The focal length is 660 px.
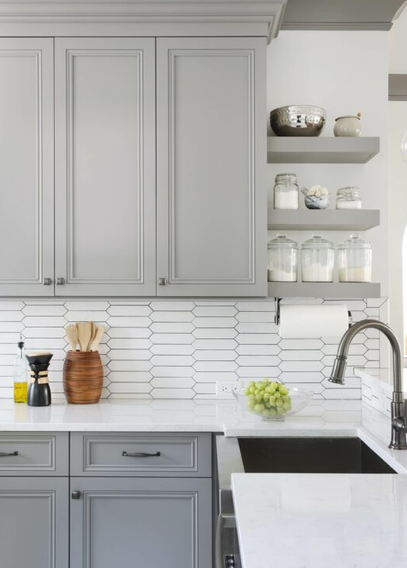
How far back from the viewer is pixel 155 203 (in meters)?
2.72

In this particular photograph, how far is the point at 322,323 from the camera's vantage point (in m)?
2.84

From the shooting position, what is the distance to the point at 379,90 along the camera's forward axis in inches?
122

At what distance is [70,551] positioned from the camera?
7.85ft

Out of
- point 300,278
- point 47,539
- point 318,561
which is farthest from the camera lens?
point 300,278

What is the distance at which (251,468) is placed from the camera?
240cm

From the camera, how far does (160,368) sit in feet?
10.0

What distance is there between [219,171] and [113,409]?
1.08m

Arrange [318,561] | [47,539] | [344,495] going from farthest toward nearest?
[47,539] → [344,495] → [318,561]

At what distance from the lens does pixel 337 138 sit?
2.85 metres

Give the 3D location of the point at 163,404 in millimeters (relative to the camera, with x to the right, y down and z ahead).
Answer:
(-178, 531, 2895)

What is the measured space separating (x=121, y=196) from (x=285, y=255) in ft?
2.38

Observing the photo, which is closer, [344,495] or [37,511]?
[344,495]

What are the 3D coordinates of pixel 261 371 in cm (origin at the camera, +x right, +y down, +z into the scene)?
(27, 41, 306)

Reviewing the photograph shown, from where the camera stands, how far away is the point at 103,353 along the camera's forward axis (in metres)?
3.05

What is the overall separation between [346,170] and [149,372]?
51.1 inches

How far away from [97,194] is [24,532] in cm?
134

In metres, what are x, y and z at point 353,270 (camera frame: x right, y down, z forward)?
(0.64, -0.06, 2.84)

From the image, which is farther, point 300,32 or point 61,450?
point 300,32

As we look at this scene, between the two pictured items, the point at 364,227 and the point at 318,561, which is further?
the point at 364,227

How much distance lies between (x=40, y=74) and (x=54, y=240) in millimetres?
682

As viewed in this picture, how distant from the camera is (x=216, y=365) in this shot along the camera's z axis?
306cm

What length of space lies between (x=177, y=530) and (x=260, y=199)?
1332 millimetres
